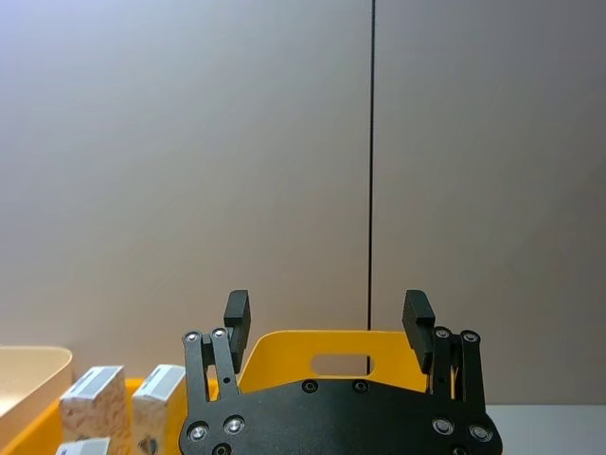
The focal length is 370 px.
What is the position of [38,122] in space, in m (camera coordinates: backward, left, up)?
(-0.464, 0.336, 0.132)

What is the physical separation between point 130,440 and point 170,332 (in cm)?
13.2

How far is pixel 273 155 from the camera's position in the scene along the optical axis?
464 millimetres

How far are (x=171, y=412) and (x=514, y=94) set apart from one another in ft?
1.711

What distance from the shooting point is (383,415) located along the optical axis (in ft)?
0.358

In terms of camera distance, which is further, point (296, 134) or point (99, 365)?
point (99, 365)

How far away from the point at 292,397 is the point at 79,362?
1.706 ft

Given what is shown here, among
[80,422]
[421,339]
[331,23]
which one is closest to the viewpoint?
[421,339]

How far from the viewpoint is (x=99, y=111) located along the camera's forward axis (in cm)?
46.0

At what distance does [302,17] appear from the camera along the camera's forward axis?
0.440 m

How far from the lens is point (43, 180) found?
1.558 ft

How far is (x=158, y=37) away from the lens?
44.6 centimetres

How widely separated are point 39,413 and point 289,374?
281mm

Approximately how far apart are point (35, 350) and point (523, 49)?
0.732 m

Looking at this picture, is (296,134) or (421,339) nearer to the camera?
(421,339)

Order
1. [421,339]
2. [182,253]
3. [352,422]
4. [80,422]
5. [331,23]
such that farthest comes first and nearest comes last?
[182,253]
[331,23]
[80,422]
[421,339]
[352,422]

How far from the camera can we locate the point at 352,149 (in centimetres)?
46.1

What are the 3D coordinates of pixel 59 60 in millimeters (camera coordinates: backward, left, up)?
(-452, 301, 205)

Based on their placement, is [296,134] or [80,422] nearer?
[80,422]

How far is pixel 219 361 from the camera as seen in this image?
138mm

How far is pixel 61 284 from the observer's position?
0.495 m

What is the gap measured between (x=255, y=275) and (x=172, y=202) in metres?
0.141

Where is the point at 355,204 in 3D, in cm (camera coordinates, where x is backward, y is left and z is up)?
(-47.0, -6.4, 2.9)
